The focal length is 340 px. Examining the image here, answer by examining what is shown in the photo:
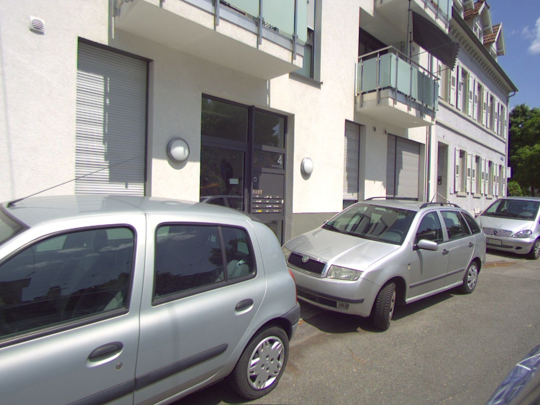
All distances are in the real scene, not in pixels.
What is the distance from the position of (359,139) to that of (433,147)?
191 inches

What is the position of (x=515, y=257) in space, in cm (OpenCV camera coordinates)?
(653, 140, 918)

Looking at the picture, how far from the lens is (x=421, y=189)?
12.6 m

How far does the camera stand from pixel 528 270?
296 inches

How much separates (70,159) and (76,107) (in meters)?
0.69

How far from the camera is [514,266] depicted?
7.94 m

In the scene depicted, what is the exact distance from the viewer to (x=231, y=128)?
33.5 feet

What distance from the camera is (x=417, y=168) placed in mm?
12357

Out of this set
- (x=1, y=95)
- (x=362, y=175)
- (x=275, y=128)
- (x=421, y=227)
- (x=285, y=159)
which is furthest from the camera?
(x=362, y=175)

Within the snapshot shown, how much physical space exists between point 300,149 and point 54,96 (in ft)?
15.9

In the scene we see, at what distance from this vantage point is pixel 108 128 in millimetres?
4946

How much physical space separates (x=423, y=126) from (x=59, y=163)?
11.6 m

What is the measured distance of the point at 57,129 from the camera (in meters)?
4.28

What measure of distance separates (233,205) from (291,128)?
4964 millimetres

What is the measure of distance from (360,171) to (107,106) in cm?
700

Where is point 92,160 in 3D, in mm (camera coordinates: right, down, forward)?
(-2592, -586, 4786)

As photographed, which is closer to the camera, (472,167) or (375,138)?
(375,138)

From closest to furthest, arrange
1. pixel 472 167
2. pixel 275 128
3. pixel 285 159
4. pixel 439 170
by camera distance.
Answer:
pixel 285 159 < pixel 275 128 < pixel 439 170 < pixel 472 167

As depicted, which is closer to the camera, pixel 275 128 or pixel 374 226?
pixel 374 226

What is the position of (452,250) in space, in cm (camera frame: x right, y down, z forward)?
(265, 67, 497)

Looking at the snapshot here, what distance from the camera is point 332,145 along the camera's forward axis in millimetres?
8464

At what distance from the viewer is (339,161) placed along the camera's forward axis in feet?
28.5

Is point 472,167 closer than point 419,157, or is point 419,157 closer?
point 419,157
